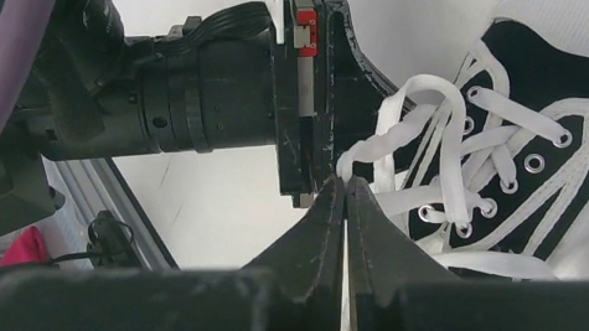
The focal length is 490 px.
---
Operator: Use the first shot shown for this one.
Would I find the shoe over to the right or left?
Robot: Right
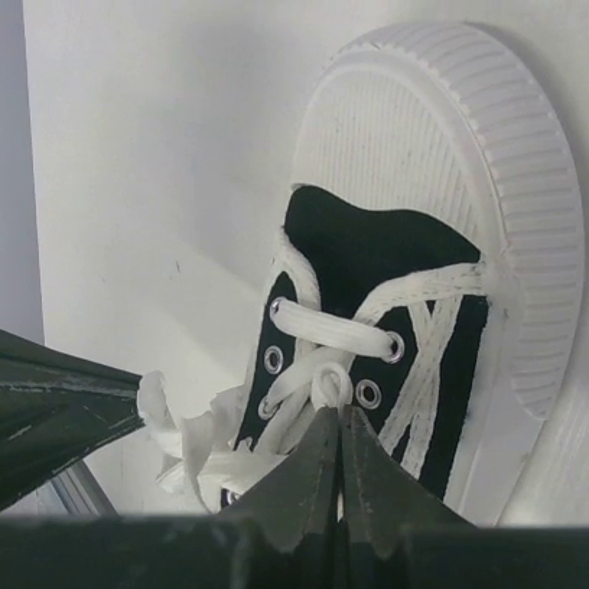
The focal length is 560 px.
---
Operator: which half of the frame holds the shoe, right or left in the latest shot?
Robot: Right
